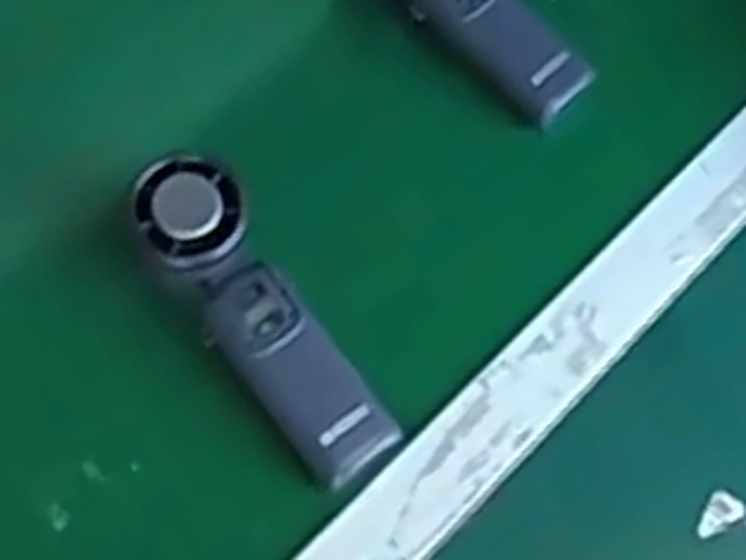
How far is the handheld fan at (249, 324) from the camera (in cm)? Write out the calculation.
Endpoints: (152, 162), (359, 477)
Physical size ≈ 17.0 cm
Apparent size = √((359 − 152)² + (477 − 162)²) = 377 px
Focal length ≈ 1490 px
Distance from the camera = focal length × physical size ÷ apparent size = 1490 × 17.0 ÷ 377 = 67.2 cm
